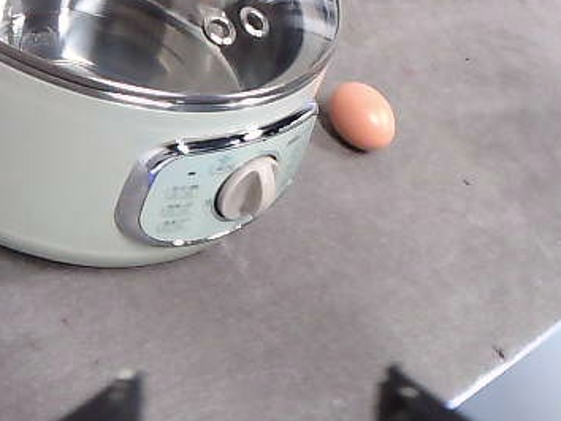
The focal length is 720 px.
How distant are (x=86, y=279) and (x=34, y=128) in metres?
0.116

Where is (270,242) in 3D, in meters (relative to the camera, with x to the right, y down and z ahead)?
(-0.007, 0.021, 0.461)

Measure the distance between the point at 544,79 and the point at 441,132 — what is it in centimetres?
19.3

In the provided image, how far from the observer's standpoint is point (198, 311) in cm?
40.6

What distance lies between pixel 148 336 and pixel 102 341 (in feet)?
0.082

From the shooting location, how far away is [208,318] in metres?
0.405

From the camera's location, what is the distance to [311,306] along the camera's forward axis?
440mm

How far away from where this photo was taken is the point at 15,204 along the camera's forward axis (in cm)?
33.6

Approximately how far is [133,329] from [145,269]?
0.134 feet

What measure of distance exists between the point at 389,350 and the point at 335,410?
0.200 ft

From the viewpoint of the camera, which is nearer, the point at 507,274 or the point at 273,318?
the point at 273,318

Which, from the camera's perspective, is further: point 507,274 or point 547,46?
point 547,46

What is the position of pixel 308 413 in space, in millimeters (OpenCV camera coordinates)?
(15, 112, 390)

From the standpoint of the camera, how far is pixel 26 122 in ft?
0.984

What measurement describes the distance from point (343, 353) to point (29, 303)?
7.12 inches

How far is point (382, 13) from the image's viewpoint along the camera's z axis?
70.6cm

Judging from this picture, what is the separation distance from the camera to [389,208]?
0.527 m

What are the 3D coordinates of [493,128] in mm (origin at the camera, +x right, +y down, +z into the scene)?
(189, -72, 651)

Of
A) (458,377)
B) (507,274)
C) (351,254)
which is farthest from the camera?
(507,274)

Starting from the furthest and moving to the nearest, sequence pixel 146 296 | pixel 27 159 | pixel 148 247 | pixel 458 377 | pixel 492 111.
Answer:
pixel 492 111, pixel 458 377, pixel 146 296, pixel 148 247, pixel 27 159

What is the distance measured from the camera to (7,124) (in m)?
0.303

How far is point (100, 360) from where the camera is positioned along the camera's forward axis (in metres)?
0.364

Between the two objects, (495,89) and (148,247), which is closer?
(148,247)
